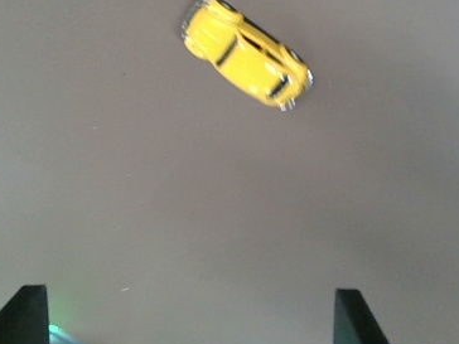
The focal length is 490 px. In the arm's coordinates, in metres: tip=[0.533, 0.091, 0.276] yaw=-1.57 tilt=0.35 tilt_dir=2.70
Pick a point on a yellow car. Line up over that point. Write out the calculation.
Yellow car: pixel (259, 63)
Going straight down, the gripper lands at: (256, 72)
Offset right in the picture ≈ 0.001 m
Offset up in the picture ≈ 0.007 m
Picture right, in the arm's axes = (cos(yaw), sin(yaw)) = (cos(-1.57), sin(-1.57)) = (0.001, -1.000)
Picture up, in the arm's axes = (-sin(yaw), cos(yaw)) = (1.000, 0.001)
Move = offset right × picture right + offset up × picture up = 0.001 × (0.001, -1.000) + 0.007 × (1.000, 0.001) = (0.007, -0.001) m
New position = tip + move = (0.533, 0.091) + (0.007, -0.001) = (0.540, 0.090) m
Distance to move = √(0.007² + (-0.001)²) = 0.007 m
Lined up before moving (within 0.02 m)? 0.007 < 0.02, so yes
